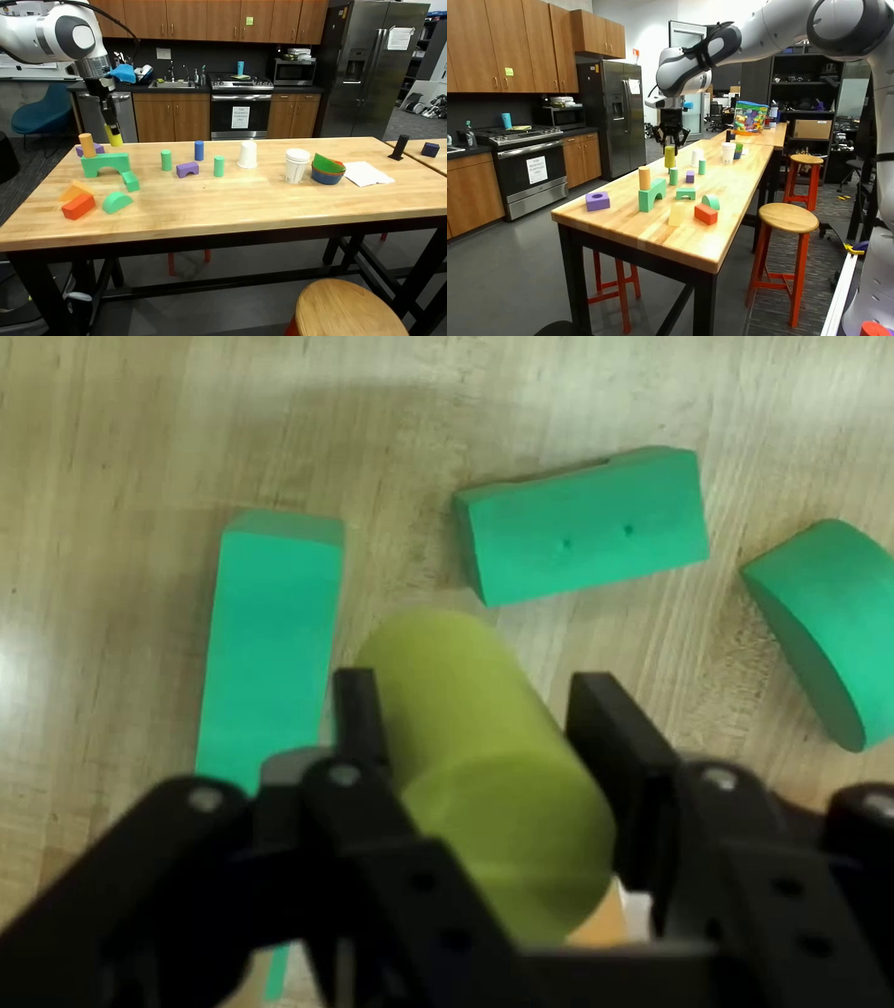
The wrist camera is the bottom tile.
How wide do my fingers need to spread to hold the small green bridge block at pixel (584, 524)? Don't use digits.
four centimetres
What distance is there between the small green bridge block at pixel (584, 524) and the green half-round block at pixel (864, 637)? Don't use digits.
ten centimetres
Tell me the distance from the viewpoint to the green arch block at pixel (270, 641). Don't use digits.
twenty-seven centimetres
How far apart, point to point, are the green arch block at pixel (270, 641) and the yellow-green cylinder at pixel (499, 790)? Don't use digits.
fourteen centimetres
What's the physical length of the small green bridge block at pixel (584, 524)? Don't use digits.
eight centimetres
